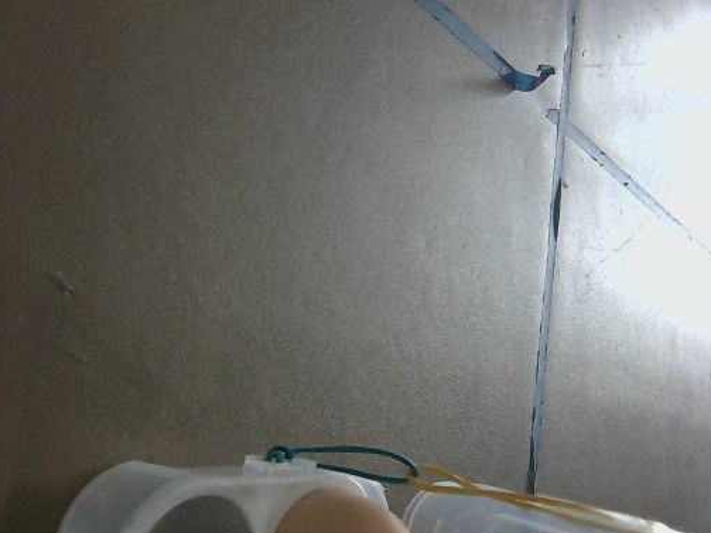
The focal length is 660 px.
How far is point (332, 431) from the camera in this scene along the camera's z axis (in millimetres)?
252

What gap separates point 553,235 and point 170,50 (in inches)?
10.76

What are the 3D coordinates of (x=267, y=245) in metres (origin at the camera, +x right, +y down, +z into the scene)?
(-0.031, -0.007, 0.230)

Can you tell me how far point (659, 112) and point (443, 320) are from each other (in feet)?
1.191

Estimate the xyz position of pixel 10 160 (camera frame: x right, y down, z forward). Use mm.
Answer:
(-88, -27, 164)

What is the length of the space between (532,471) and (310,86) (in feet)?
0.826

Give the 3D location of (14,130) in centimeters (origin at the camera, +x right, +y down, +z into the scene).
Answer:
(-8.8, -3.5, 16.5)

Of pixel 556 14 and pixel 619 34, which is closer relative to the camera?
pixel 556 14

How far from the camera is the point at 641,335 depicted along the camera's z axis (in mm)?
519

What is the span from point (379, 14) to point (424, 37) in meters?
0.033

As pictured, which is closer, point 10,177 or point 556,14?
point 10,177

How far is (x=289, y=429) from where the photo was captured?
0.771 feet

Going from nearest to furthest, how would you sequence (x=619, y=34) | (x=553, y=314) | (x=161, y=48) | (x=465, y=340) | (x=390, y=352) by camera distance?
1. (x=161, y=48)
2. (x=390, y=352)
3. (x=465, y=340)
4. (x=553, y=314)
5. (x=619, y=34)

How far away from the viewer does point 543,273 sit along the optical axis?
1.286 ft

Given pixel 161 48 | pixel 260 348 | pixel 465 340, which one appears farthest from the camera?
pixel 465 340

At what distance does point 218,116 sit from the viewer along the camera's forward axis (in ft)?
0.705

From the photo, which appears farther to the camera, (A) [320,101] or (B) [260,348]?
(A) [320,101]

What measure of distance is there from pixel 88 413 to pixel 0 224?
56mm

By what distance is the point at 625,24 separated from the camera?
0.507 m

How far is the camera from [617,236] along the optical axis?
1.588 ft

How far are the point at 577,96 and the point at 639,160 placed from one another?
12.1 cm

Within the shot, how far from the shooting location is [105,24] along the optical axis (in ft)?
0.608

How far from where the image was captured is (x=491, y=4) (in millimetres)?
353
